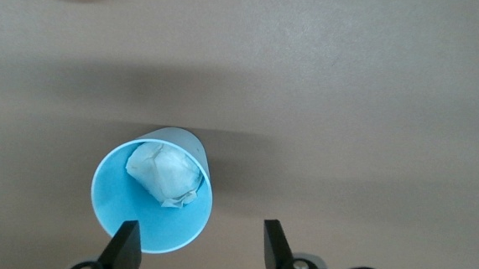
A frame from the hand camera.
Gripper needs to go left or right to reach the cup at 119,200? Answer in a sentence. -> With respect to the fingers, the cup at 119,200 is located on the left.
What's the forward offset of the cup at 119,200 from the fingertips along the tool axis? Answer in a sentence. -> The forward offset of the cup at 119,200 from the gripper's fingertips along the tool axis is 2.6in.
